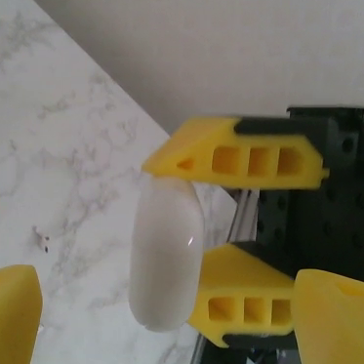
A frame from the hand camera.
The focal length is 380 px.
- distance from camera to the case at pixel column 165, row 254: 0.114m
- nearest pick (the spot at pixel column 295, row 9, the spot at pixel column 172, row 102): The spot at pixel column 295, row 9
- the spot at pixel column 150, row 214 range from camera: 0.117m
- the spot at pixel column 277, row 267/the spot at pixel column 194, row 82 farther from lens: The spot at pixel column 194, row 82
